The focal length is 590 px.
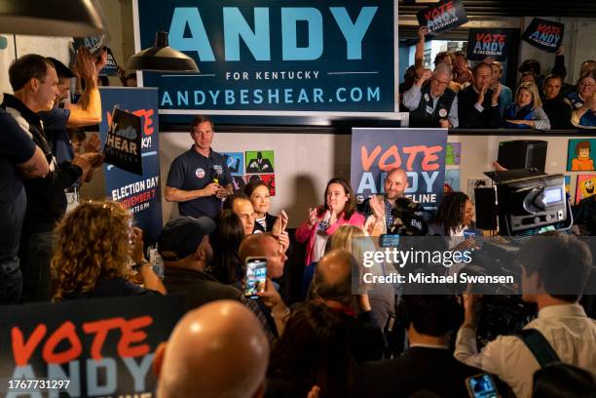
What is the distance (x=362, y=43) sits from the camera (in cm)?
504

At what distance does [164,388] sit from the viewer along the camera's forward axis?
0.99 metres

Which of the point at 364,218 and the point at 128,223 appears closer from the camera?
the point at 128,223

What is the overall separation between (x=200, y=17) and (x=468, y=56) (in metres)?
4.80

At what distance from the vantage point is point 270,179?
17.1ft

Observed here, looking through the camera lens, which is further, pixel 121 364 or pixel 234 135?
pixel 234 135

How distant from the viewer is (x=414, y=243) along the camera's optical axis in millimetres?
4094

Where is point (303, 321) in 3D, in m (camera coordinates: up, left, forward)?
(-0.41, -0.02, 2.01)

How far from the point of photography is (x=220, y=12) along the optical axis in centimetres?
498

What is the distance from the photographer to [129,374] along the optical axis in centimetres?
172

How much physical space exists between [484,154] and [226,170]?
7.30 ft

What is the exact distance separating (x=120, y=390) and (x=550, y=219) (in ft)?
7.50

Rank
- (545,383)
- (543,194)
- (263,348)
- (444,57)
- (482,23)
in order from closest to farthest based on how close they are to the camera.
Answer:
(263,348)
(545,383)
(543,194)
(444,57)
(482,23)

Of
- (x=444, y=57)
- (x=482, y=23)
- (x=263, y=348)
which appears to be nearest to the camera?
(x=263, y=348)

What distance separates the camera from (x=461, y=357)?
2.38 metres

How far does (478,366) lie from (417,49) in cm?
374

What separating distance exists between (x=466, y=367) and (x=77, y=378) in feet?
3.97

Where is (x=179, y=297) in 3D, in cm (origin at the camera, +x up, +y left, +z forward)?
(-30, 36, 181)

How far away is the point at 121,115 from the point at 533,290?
8.97 feet

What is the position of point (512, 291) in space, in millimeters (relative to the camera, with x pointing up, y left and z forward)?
(-453, -1057, 2928)

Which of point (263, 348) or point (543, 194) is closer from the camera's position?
point (263, 348)

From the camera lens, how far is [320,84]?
16.8 ft

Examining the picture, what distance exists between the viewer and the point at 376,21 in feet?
16.4
